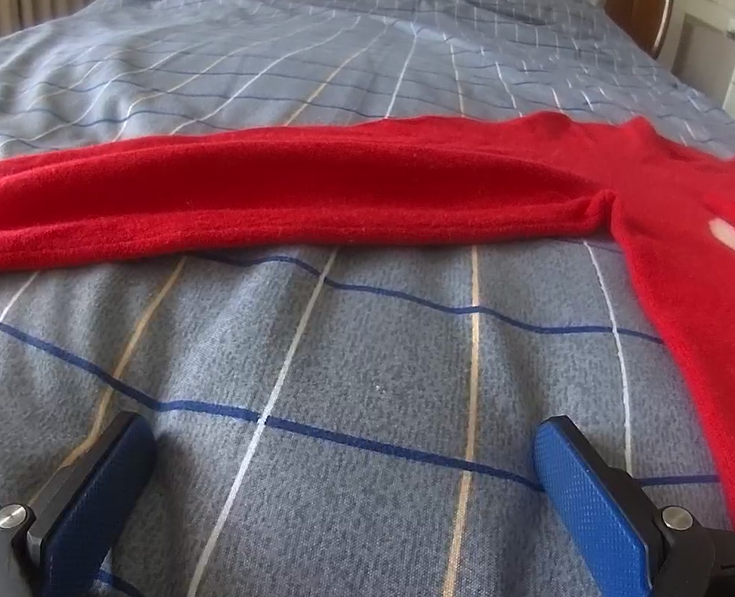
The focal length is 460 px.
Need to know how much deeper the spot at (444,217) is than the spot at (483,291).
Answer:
Roughly 2.3 cm
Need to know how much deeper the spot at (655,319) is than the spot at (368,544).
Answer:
Roughly 5.5 cm
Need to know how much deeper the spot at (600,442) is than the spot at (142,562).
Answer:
Roughly 3.0 cm
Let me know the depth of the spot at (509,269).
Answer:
Roughly 14.7 cm
